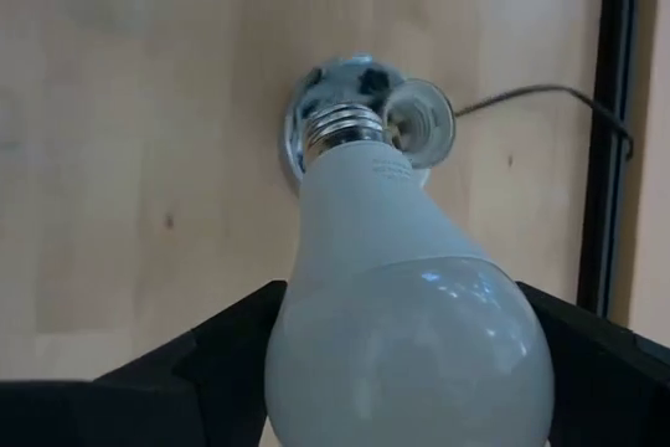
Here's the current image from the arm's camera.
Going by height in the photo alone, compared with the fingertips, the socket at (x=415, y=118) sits higher.
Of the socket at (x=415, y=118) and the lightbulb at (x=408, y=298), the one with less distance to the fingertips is the lightbulb.
